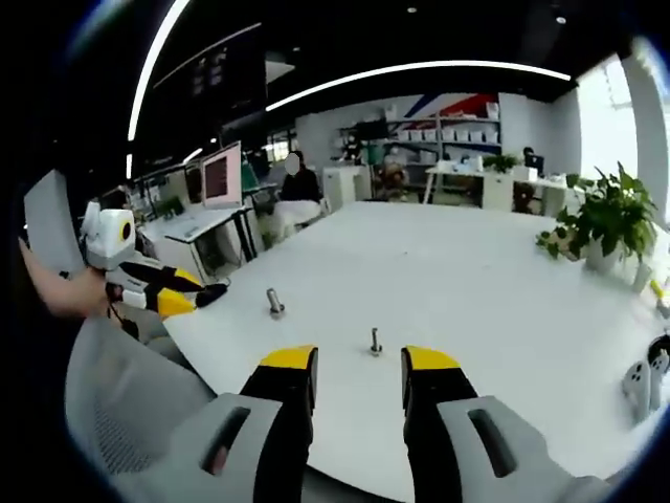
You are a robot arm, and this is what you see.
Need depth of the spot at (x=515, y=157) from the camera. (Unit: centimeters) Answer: roughly 225.7 cm
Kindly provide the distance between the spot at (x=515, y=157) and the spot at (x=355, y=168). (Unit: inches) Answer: roughly 106.1 in
